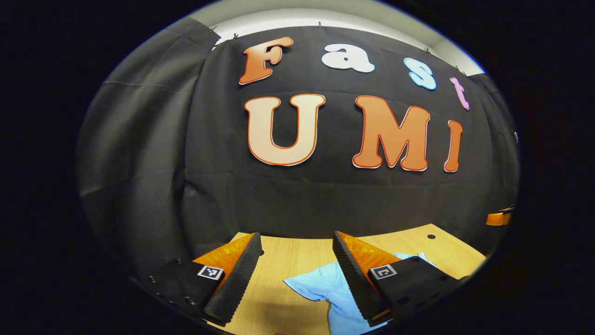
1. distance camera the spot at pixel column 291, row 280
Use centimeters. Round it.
~35 cm
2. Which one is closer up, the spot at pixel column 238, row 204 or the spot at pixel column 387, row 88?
the spot at pixel column 387, row 88
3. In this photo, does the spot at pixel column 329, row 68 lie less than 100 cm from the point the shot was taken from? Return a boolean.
true
